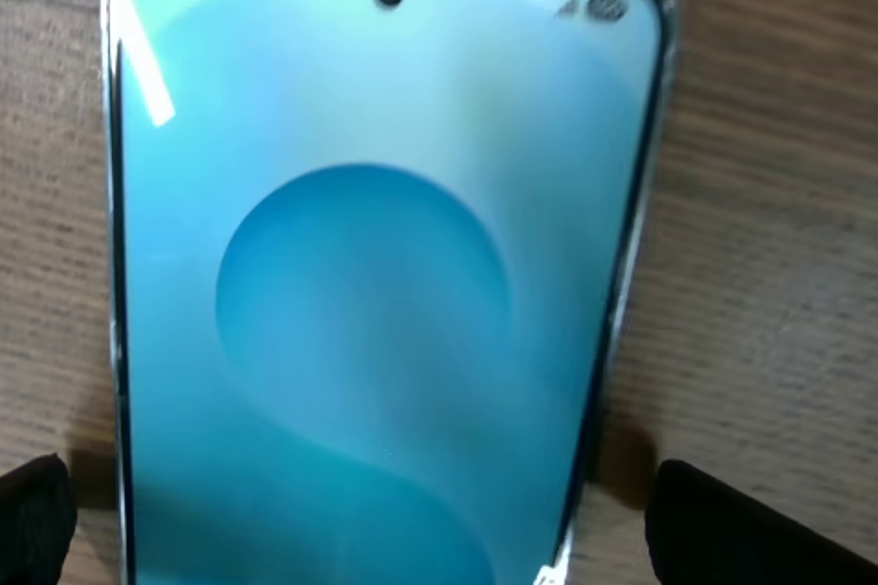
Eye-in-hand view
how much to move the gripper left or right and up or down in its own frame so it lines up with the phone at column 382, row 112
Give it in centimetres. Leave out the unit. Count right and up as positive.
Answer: (0.3, 5.8)
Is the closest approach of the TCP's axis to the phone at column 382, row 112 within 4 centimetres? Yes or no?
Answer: no
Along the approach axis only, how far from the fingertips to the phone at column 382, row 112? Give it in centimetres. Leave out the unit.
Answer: 0.8
